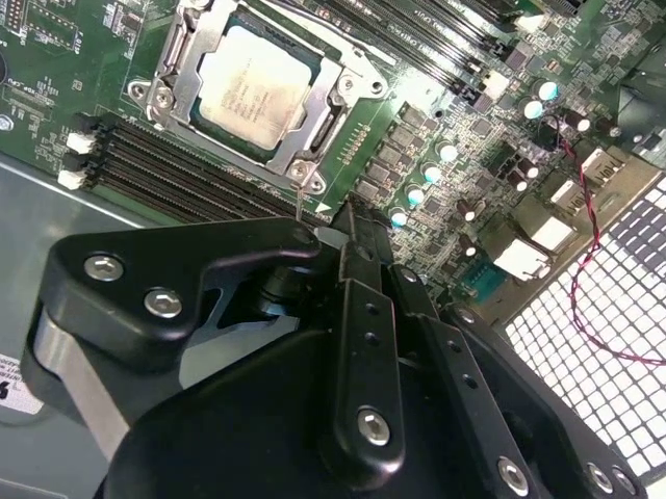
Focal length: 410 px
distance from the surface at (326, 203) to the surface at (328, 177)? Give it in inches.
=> 0.6 in
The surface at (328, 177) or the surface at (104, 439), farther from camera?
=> Probably the surface at (328, 177).
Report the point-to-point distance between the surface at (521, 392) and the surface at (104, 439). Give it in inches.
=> Approximately 3.4 in.
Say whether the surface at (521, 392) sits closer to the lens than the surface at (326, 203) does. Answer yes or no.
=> yes
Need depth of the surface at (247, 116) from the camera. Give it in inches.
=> Roughly 7.4 in.
